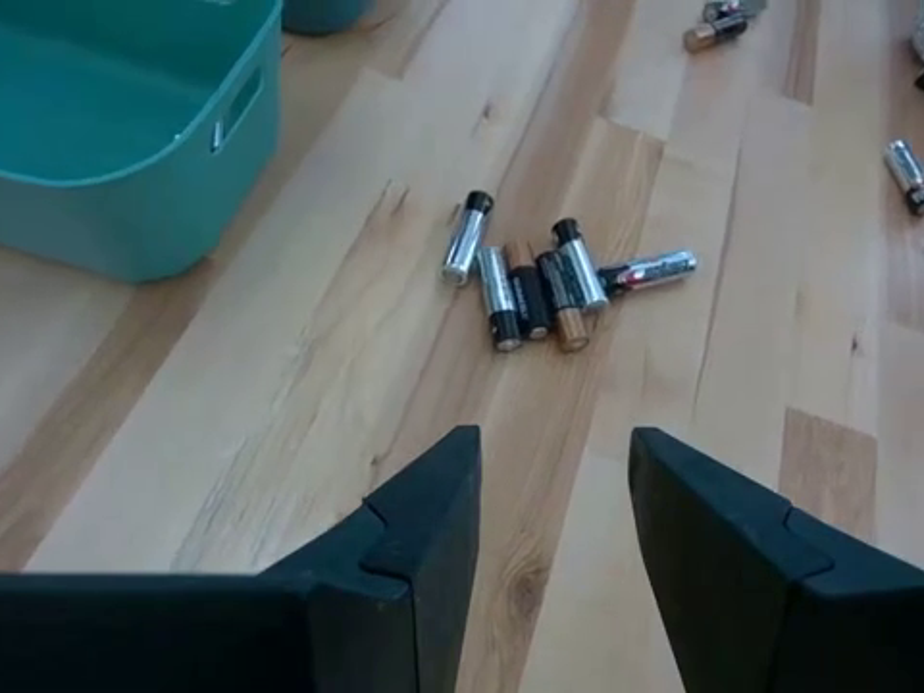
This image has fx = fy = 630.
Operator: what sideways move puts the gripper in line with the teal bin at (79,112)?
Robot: Left: 0.217 meters.
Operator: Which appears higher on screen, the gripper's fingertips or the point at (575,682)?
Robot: The gripper's fingertips.
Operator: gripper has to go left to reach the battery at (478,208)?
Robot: Yes.
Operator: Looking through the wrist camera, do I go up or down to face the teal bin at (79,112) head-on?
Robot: Up.
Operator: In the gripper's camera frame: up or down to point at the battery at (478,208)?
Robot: Up.
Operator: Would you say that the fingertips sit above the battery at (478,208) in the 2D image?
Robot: No.
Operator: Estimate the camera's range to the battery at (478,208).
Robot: About 0.301 meters.
